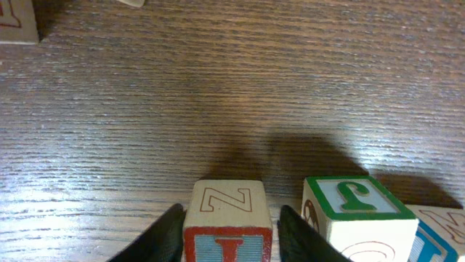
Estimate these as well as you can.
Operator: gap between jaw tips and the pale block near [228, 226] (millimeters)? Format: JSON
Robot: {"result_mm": 21}
